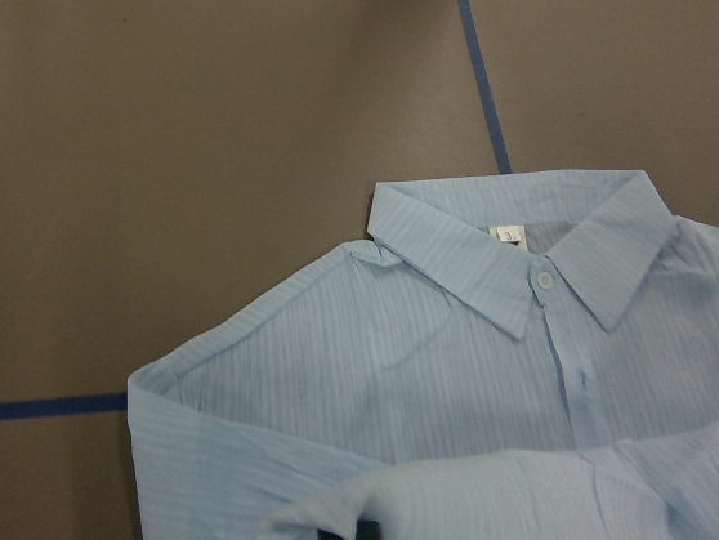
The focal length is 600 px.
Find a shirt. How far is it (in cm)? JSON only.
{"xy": [433, 339], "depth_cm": 39.0}
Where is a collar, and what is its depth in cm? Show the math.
Position in the image: (431, 223)
Edges: (409, 263), (662, 245)
Span in pixels = √((662 − 409)² + (263 − 245)²) = 254 px
True span ≈ 18.9 cm
Depth = focal length × true span / span in pixels = 600 × 18.9 / 254 = 44.6 cm
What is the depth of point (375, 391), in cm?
37.3
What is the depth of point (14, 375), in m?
0.365
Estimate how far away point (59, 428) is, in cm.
35.5
